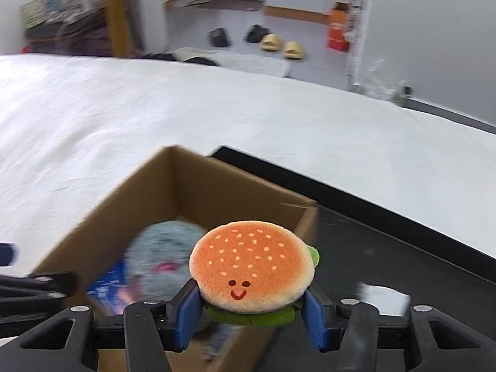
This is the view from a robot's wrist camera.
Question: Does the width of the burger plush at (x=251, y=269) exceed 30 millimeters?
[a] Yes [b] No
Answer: [a]

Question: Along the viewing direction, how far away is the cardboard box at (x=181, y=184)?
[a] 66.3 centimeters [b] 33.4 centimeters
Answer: [b]

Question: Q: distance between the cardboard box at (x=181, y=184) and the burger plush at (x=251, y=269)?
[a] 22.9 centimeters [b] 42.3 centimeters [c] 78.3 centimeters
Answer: [a]

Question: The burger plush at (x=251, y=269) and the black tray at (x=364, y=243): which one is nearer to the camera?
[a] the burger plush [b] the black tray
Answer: [a]

